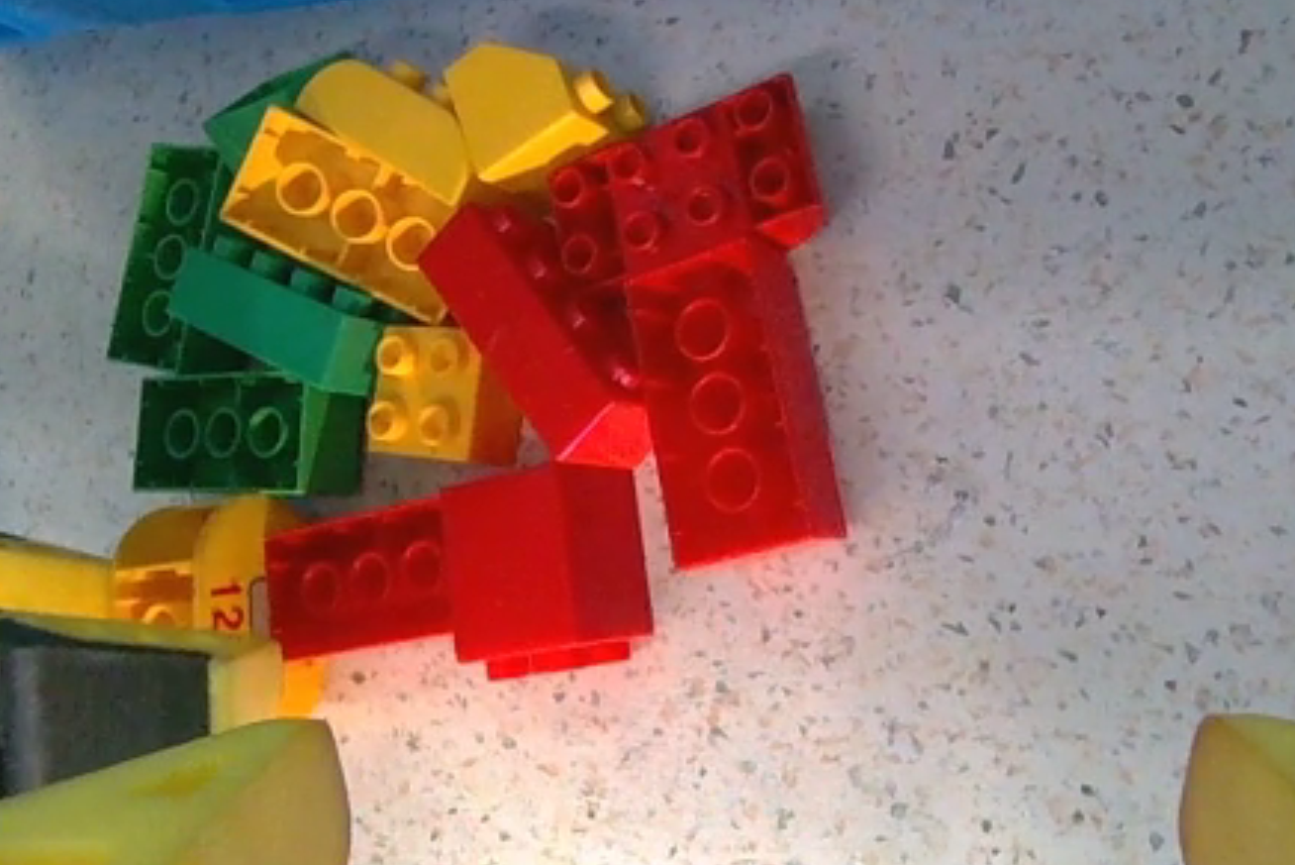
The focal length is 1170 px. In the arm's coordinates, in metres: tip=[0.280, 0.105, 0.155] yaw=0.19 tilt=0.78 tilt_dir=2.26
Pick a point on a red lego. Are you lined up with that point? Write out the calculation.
Red lego: pixel (545, 554)
Spot straight below the gripper: (1087, 663)
Offset right in the picture ≈ -0.104 m
Offset up in the picture ≈ 0.022 m
Picture right, in the arm's axes = (cos(yaw), sin(yaw)) = (cos(0.19), sin(0.19)) = (0.982, 0.189)
Picture up, in the arm's axes = (-sin(yaw), cos(yaw)) = (-0.189, 0.982)
Move = offset right × picture right + offset up × picture up = -0.104 × (0.982, 0.189) + 0.022 × (-0.189, 0.982) = (-0.106, 0.002) m
Goal = tip + move = (0.280, 0.105) + (-0.106, 0.002) = (0.174, 0.107) m
Distance to move = √((-0.106)² + 0.002²) = 0.106 m
Lined up (within 0.02 m)? 0.106 ≥ 0.02, so no
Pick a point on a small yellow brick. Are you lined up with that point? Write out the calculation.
Small yellow brick: pixel (438, 405)
Spot straight below the gripper: (1087, 663)
Offset right in the picture ≈ -0.143 m
Offset up in the picture ≈ 0.058 m
Picture right, in the arm's axes = (cos(yaw), sin(yaw)) = (cos(0.19), sin(0.19)) = (0.982, 0.189)
Picture up, in the arm's axes = (-sin(yaw), cos(yaw)) = (-0.189, 0.982)
Move = offset right × picture right + offset up × picture up = -0.143 × (0.982, 0.189) + 0.058 × (-0.189, 0.982) = (-0.151, 0.030) m
Goal = tip + move = (0.280, 0.105) + (-0.151, 0.030) = (0.129, 0.135) m
Distance to move = √((-0.151)² + 0.030²) = 0.154 m
Lined up (within 0.02 m)? 0.154 ≥ 0.02, so no
